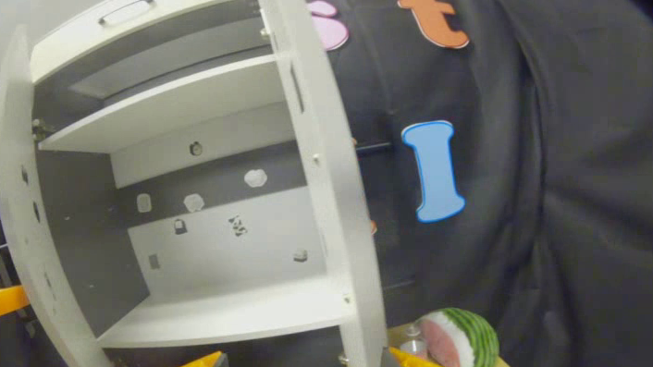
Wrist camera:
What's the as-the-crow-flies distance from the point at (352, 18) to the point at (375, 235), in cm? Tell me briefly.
The distance of the point at (352, 18) from the point at (375, 235) is about 65.5 centimeters.
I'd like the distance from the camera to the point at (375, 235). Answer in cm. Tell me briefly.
The depth of the point at (375, 235) is 69.4 centimeters.
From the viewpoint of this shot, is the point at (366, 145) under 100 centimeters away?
Yes.
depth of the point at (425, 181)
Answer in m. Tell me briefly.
Measured from the camera, the point at (425, 181) is 0.689 meters away.
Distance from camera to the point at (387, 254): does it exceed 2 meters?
No.
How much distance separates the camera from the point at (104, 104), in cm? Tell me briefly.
The point at (104, 104) lies at roughly 54.6 centimeters from the camera.
